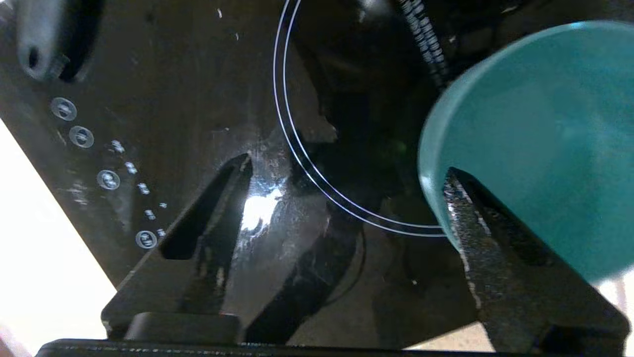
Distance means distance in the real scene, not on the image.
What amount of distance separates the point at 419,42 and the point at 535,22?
0.194 ft

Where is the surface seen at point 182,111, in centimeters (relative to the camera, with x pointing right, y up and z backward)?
(-7.9, 4.2, -18.7)

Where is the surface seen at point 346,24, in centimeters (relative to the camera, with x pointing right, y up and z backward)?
(1.5, 8.5, -17.0)

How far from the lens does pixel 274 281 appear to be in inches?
8.46

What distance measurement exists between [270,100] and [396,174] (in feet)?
0.281

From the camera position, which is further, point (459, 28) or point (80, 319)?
point (80, 319)

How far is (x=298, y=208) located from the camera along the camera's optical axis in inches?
7.87

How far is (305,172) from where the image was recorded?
19.4 centimetres

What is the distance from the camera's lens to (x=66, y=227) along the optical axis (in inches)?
8.18

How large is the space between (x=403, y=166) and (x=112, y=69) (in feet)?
0.580

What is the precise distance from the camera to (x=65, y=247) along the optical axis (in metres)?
0.212

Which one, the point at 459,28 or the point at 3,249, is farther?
the point at 3,249

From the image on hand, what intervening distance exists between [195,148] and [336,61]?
96 mm

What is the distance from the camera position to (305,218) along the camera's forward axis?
20.2 centimetres

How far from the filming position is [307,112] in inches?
7.26

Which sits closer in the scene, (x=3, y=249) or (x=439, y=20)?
(x=439, y=20)

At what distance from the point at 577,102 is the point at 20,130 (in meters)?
0.317

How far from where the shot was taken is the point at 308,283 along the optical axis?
0.701ft

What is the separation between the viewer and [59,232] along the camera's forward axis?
20.9cm

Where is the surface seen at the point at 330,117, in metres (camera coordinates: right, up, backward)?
(0.007, 0.038, -0.184)

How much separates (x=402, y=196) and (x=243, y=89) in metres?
0.112
